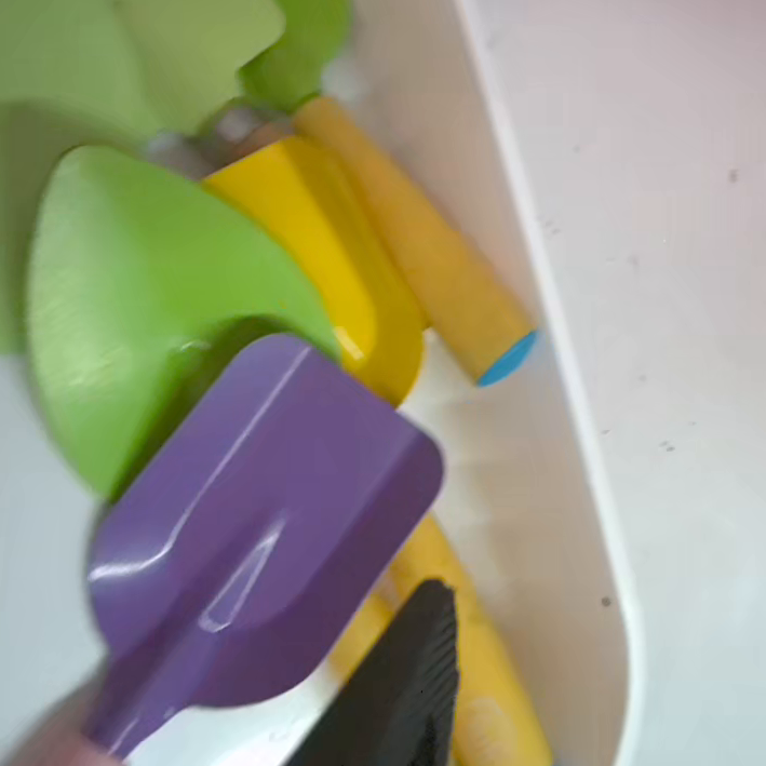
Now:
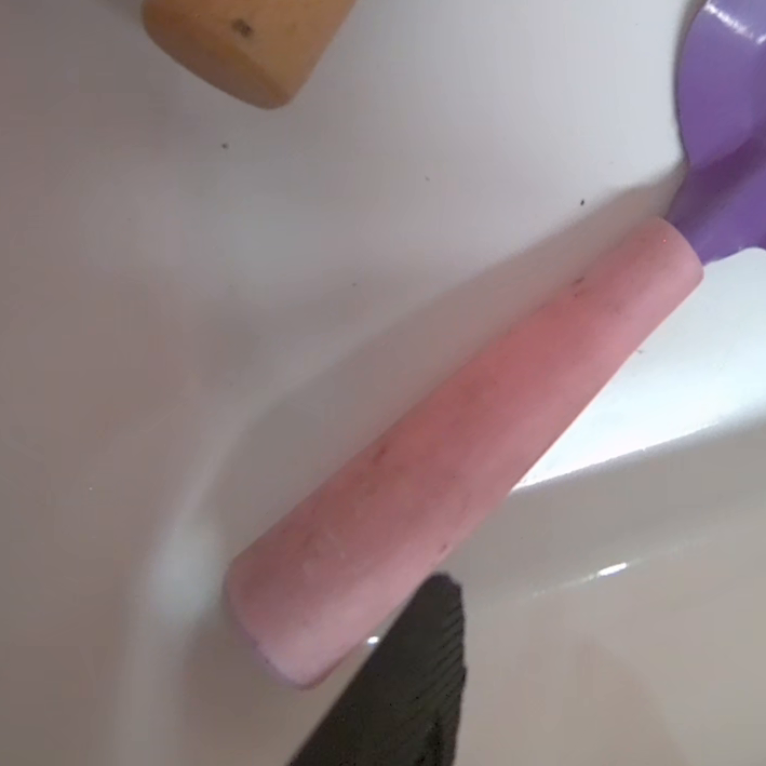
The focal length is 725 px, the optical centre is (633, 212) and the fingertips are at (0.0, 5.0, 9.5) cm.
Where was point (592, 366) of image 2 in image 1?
out of view
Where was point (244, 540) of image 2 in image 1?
out of view
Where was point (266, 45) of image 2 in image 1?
out of view
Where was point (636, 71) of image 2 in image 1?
[47, 598]
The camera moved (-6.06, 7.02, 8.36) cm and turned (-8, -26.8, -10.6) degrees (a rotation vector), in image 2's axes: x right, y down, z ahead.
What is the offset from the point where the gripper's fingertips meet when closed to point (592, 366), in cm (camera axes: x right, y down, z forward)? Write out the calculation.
Match in image 1: out of view, so can't triangulate
Depth ≈ 14.2 cm
Right of the camera ≈ -0.8 cm
Down from the camera ≈ 2.8 cm
From the fingertips = (right, down, depth) − fingertips = (-0.8, 2.8, 14.2) − (0.0, 5.0, 9.5) = (-0.8, -2.2, 4.7) cm
Between the fingers? no
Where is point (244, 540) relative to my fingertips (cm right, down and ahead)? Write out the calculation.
Match in image 1: out of view, so can't triangulate
Depth ≈ 13.5 cm
Right of the camera ≈ -7.3 cm
Down from the camera ≈ 5.7 cm
From the fingertips = (right, down, depth) − fingertips = (-7.3, 5.7, 13.5) − (0.0, 5.0, 9.5) = (-7.3, 0.7, 4.0) cm
Between the fingers? no
